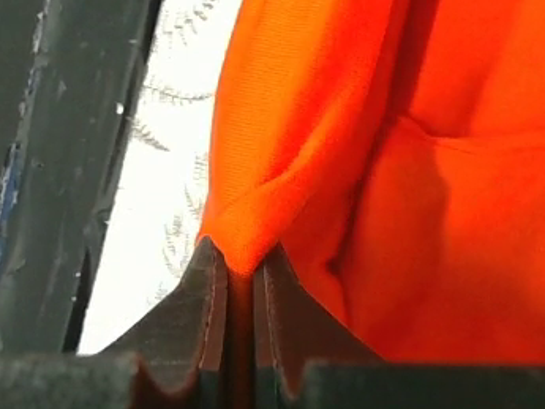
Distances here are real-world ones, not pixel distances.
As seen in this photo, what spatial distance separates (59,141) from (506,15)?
191 millimetres

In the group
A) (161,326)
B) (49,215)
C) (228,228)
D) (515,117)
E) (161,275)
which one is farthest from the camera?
(49,215)

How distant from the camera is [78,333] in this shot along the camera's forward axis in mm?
254

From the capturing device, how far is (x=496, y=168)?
0.468 feet

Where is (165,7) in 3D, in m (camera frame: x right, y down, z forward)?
(-0.039, -0.073, 0.223)

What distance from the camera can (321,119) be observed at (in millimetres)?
122

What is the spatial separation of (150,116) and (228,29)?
0.046 meters

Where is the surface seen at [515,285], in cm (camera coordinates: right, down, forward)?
(5.4, 1.8, 14.1)

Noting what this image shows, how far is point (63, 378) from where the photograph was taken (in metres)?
0.034

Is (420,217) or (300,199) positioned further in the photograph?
(420,217)

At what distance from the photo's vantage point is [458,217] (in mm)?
147

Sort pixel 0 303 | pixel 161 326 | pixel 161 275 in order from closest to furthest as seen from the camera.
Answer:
1. pixel 161 326
2. pixel 161 275
3. pixel 0 303

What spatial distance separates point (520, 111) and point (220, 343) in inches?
3.70

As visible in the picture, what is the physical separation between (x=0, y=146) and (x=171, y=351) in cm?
24.3

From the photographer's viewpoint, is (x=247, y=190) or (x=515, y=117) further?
(x=515, y=117)

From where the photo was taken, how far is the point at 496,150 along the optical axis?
143 mm

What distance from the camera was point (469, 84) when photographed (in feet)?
0.486

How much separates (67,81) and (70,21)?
26mm

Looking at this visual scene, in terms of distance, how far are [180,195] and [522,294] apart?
119 millimetres

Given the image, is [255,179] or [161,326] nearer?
[161,326]

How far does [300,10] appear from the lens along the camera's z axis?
0.390 ft

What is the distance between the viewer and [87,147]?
254mm

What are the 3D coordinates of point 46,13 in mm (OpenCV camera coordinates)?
(-102, -86, 271)
